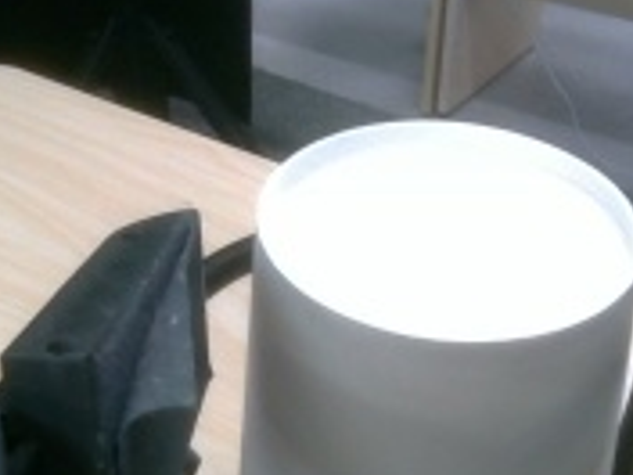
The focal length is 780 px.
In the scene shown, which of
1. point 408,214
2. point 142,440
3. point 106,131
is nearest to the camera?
point 142,440

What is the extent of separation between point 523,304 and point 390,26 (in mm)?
2053

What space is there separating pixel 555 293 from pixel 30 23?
1.516m

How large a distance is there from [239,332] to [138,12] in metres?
1.264

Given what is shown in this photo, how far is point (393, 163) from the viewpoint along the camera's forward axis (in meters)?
0.114

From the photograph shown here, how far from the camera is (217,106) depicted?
1.465m

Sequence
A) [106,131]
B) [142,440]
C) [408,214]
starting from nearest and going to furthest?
[142,440] < [408,214] < [106,131]

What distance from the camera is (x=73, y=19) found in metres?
1.499

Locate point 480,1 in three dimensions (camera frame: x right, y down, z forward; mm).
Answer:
(357, -513, 1663)

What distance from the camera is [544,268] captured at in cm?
8.8

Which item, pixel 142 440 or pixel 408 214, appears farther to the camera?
pixel 408 214

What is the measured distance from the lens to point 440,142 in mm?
122

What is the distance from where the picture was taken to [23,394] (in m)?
0.070

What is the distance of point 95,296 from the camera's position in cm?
7.9

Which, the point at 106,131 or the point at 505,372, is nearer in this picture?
the point at 505,372

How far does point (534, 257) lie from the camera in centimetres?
9.0

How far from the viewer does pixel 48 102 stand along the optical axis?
45.3 centimetres

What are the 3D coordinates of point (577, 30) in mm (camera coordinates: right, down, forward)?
(693, -549, 2013)

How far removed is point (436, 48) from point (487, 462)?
165.9 cm

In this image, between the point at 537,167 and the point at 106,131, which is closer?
the point at 537,167

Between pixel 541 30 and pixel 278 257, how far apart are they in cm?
202.8

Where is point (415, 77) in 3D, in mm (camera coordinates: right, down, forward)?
(232, -373, 1798)

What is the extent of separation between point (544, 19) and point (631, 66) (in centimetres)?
26.2
